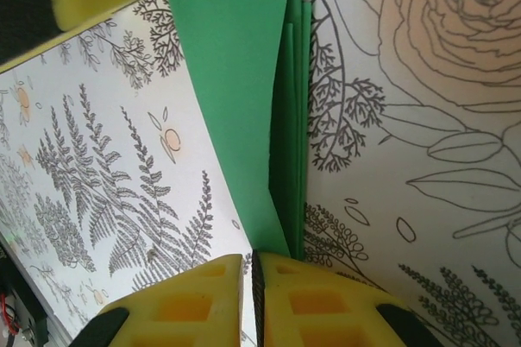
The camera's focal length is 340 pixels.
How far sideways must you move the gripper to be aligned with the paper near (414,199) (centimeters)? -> 3.2 cm to the right.
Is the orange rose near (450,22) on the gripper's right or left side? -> Right.
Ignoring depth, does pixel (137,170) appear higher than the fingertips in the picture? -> Yes.
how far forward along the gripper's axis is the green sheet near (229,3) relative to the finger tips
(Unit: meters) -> 0.014 m.
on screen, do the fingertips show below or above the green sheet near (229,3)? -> Below.
